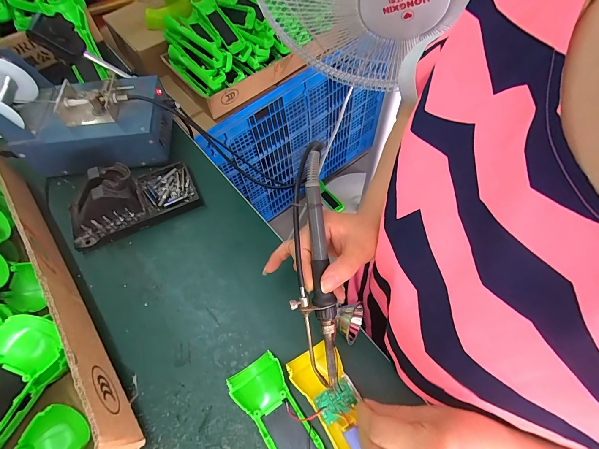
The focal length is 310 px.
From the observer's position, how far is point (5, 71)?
380 mm

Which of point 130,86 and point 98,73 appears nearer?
point 130,86

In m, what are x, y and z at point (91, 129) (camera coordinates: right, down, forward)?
(-0.264, -0.120, 0.400)

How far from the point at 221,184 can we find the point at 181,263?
0.400 ft

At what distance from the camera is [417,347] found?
24.7 cm

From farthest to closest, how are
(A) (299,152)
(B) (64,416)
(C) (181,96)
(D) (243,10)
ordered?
1. (A) (299,152)
2. (C) (181,96)
3. (D) (243,10)
4. (B) (64,416)

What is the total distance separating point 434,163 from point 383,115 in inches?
23.13

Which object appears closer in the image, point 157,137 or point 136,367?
point 136,367

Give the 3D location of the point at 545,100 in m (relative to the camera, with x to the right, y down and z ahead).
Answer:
(0.145, -0.073, 0.185)

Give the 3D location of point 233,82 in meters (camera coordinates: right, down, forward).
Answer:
(-0.151, -0.326, 0.719)

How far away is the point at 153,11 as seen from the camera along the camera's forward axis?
77.2cm

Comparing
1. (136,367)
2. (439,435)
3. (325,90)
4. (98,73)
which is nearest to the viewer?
(439,435)

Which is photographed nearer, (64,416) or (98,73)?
(64,416)

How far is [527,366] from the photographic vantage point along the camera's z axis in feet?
0.583

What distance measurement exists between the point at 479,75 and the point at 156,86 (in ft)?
1.409

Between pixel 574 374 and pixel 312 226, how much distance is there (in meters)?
0.187

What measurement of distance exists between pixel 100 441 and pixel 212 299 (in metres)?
0.157

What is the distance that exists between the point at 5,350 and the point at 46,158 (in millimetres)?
256

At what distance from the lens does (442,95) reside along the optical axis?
9.22 inches

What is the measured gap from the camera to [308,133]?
1.014 meters

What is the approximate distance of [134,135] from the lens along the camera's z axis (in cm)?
40.0

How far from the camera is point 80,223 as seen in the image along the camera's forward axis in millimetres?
373

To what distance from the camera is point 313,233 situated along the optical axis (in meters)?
0.274
